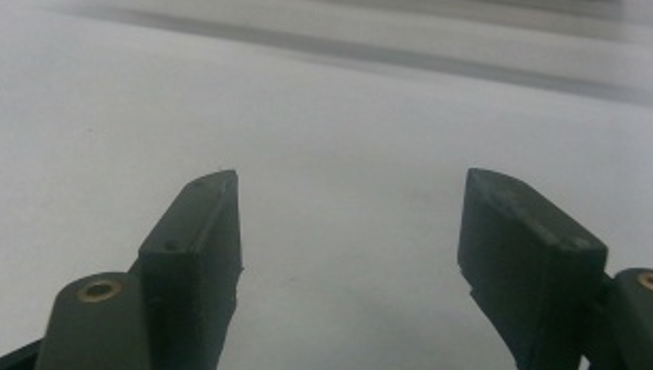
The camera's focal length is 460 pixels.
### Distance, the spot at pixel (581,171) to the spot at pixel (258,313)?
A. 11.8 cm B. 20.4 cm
A

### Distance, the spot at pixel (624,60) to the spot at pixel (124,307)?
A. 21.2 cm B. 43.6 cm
A

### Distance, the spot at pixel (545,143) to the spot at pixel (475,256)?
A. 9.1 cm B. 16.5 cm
A

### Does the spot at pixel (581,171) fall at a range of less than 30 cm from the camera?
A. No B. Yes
B

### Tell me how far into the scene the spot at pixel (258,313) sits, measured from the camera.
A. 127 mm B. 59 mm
A

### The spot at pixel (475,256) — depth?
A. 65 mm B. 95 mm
B

